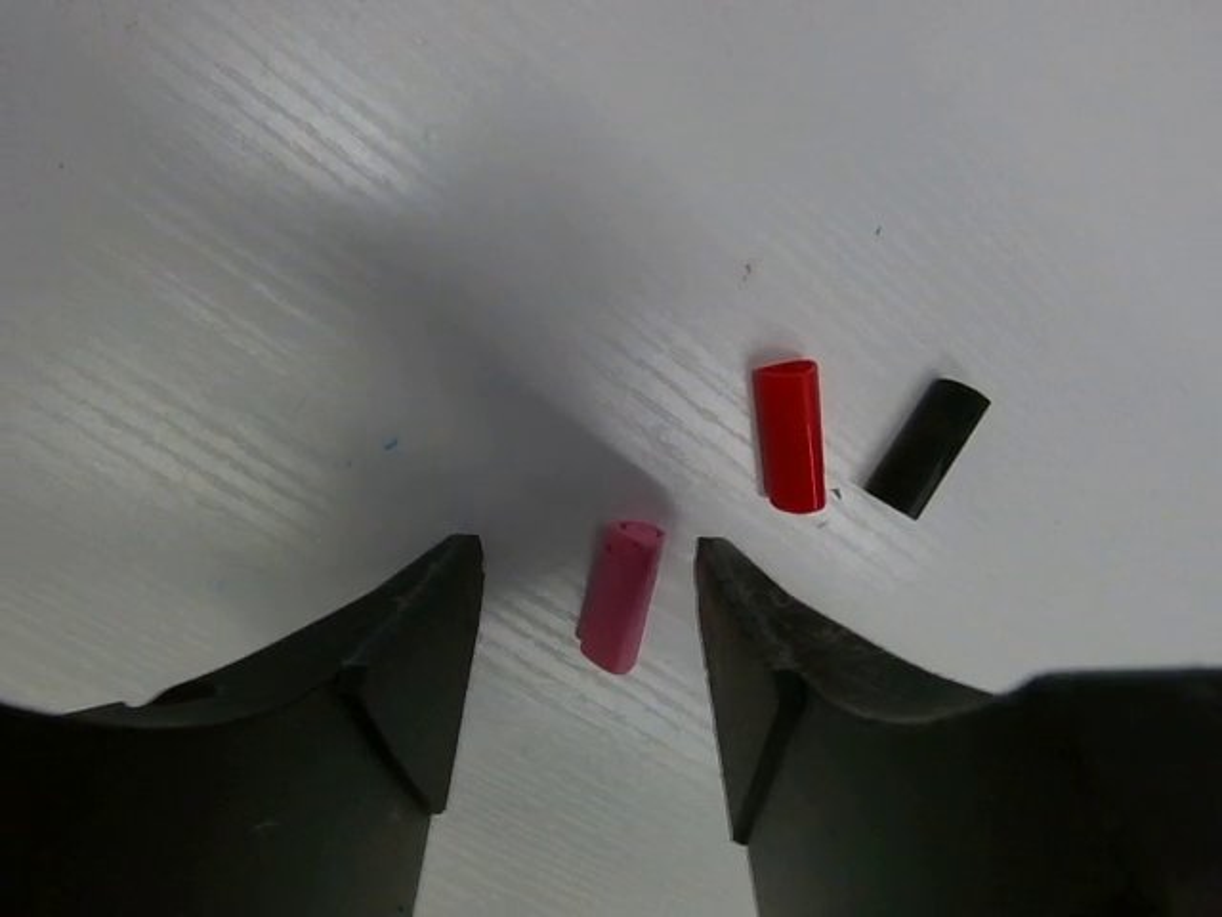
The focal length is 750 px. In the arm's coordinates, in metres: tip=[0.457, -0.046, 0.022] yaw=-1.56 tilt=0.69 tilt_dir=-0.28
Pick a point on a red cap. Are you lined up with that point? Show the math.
Red cap: pixel (789, 434)
Where the gripper would land if lowered straight down: (581, 541)
Error right in the picture ≈ 0.042 m
Error up in the picture ≈ 0.022 m
Picture right, in the arm's axes = (cos(yaw), sin(yaw)) = (cos(-1.56), sin(-1.56)) = (0.011, -1.000)
Picture up, in the arm's axes = (-sin(yaw), cos(yaw)) = (1.000, 0.011)
Move = error right * picture right + error up * picture up = 0.042 * (0.011, -1.000) + 0.022 * (1.000, 0.011) = (0.022, -0.042) m
New position = tip + move = (0.457, -0.046) + (0.022, -0.042) = (0.479, -0.088) m
Length of the move = sqrt(0.022^2 + (-0.042)^2) = 0.047 m
Lined up (within 0.02 m)? 0.047 >= 0.02, so no
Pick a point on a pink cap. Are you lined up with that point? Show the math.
Pink cap: pixel (621, 597)
Where the gripper would land if lowered straight down: (581, 541)
Error right in the picture ≈ 0.008 m
Error up in the picture ≈ -0.011 m
Picture right, in the arm's axes = (cos(yaw), sin(yaw)) = (cos(-1.56), sin(-1.56)) = (0.011, -1.000)
Picture up, in the arm's axes = (-sin(yaw), cos(yaw)) = (1.000, 0.011)
Move = error right * picture right + error up * picture up = 0.008 * (0.011, -1.000) + (-0.011) * (1.000, 0.011) = (-0.011, -0.008) m
New position = tip + move = (0.457, -0.046) + (-0.011, -0.008) = (0.446, -0.054) m
Length of the move = sqrt((-0.011)^2 + (-0.008)^2) = 0.014 m
Lined up (within 0.02 m)? 0.014 < 0.02, so yes
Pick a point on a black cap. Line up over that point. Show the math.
Black cap: pixel (928, 446)
Where the gripper would land if lowered straight down: (581, 541)
Error right in the picture ≈ 0.075 m
Error up in the picture ≈ 0.018 m
Picture right, in the arm's axes = (cos(yaw), sin(yaw)) = (cos(-1.56), sin(-1.56)) = (0.011, -1.000)
Picture up, in the arm's axes = (-sin(yaw), cos(yaw)) = (1.000, 0.011)
Move = error right * picture right + error up * picture up = 0.075 * (0.011, -1.000) + 0.018 * (1.000, 0.011) = (0.019, -0.075) m
New position = tip + move = (0.457, -0.046) + (0.019, -0.075) = (0.476, -0.121) m
Length of the move = sqrt(0.019^2 + (-0.075)^2) = 0.077 m
Lined up to begin with (within 0.02 m)? 0.077 >= 0.02, so no
